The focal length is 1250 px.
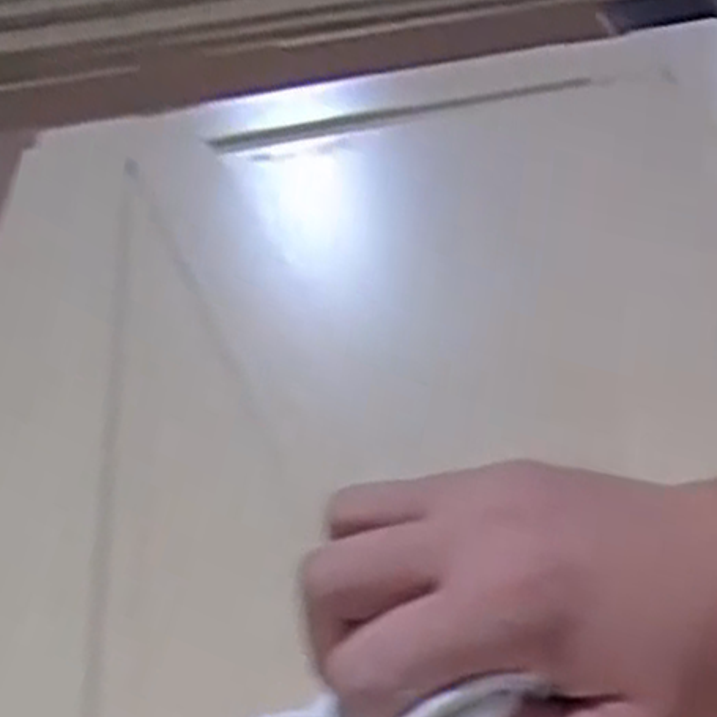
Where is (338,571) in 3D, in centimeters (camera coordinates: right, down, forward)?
(-0.5, 5.5, 32.5)

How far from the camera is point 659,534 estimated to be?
320 millimetres

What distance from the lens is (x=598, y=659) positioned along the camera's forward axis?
0.968 feet

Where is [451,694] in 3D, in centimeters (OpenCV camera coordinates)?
(2.2, 7.9, 29.5)

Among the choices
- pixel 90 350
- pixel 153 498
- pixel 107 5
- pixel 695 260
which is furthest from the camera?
pixel 107 5

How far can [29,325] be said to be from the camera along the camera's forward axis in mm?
541

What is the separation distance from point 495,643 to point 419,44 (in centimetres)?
88.2

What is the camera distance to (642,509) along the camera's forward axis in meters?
0.328

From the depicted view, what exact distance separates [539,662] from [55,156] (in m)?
0.478

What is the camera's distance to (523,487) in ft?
1.074

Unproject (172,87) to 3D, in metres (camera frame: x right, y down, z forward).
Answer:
(-0.163, -0.238, 1.117)

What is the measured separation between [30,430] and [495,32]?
757mm

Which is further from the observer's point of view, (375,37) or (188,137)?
(375,37)

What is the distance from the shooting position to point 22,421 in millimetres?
485

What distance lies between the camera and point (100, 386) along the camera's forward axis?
1.623 feet

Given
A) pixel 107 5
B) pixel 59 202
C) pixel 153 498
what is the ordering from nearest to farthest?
pixel 153 498
pixel 59 202
pixel 107 5

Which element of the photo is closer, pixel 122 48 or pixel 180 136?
pixel 180 136

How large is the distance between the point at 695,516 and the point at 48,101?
862 millimetres

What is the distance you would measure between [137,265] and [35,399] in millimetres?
96

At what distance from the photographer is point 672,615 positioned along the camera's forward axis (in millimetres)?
300

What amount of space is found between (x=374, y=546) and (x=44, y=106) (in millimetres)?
834

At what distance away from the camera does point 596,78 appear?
0.690 meters
